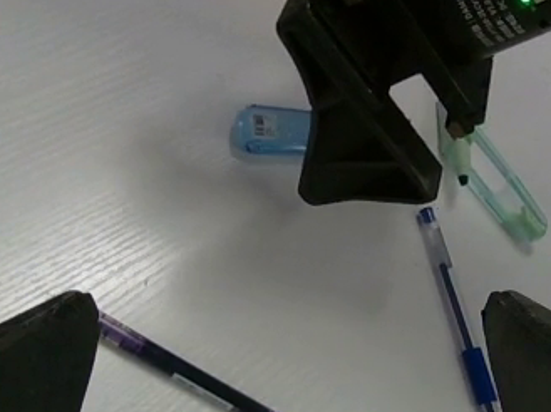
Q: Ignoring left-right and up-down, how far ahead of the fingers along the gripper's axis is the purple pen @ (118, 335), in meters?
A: About 0.062 m.
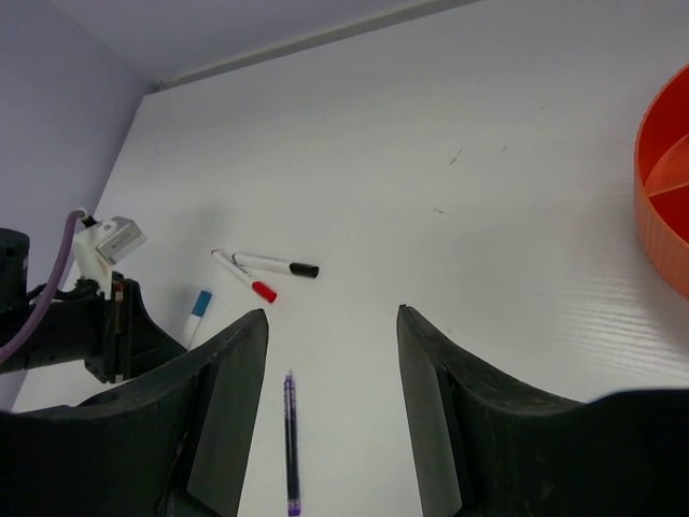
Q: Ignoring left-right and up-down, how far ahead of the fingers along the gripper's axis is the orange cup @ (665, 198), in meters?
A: About 0.081 m.
